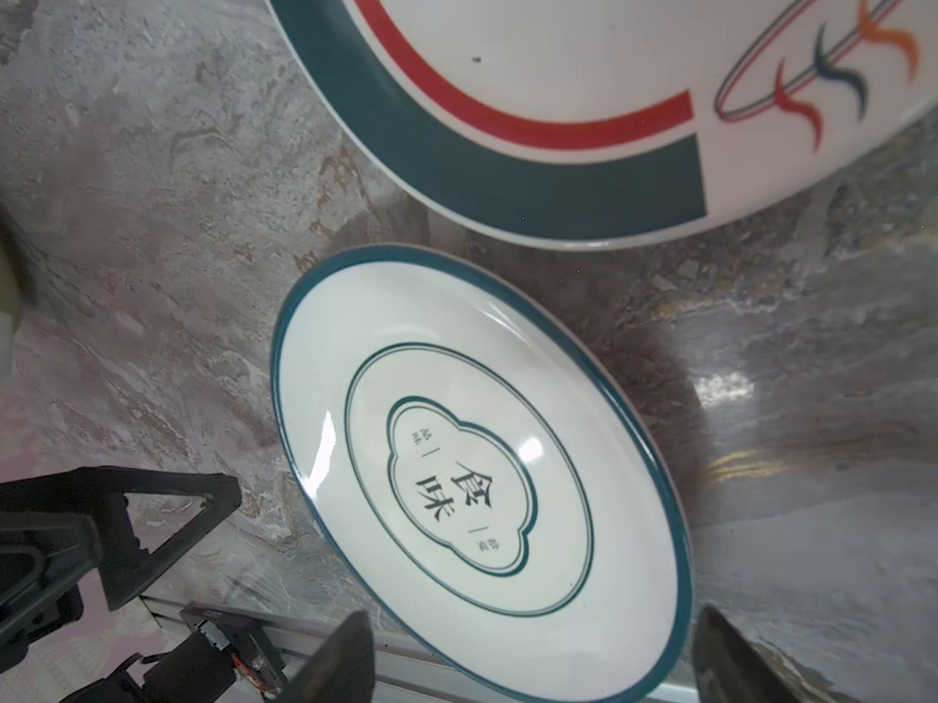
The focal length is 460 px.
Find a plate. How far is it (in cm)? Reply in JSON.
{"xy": [479, 467], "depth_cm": 17.0}
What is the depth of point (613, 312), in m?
0.125
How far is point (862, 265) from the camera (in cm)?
9.5
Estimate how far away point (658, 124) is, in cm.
9.4
